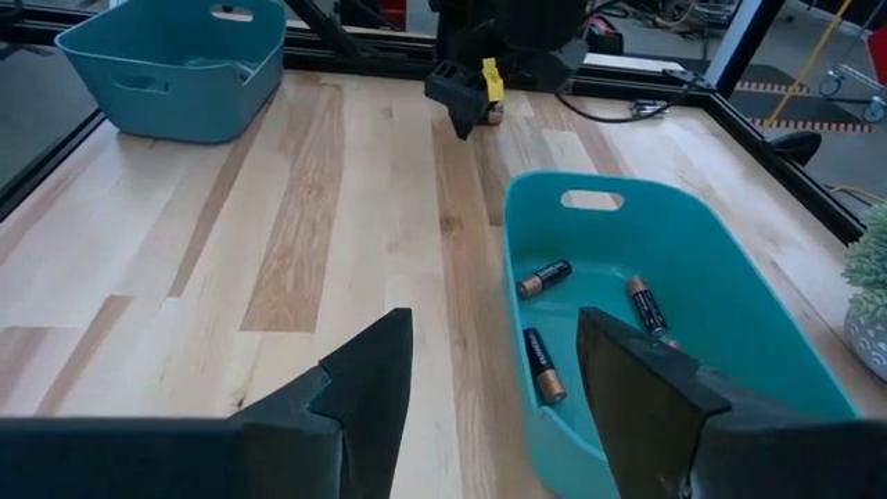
The small potted plant seen at (866, 254) is located 0.34 m from the end effector's fingertips.
